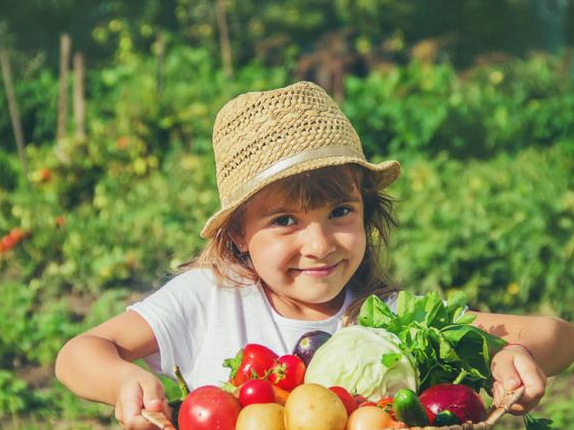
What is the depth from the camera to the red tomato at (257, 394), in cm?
204.9
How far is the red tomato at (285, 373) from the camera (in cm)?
226.6
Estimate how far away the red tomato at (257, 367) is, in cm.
224.8
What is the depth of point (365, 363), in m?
2.160
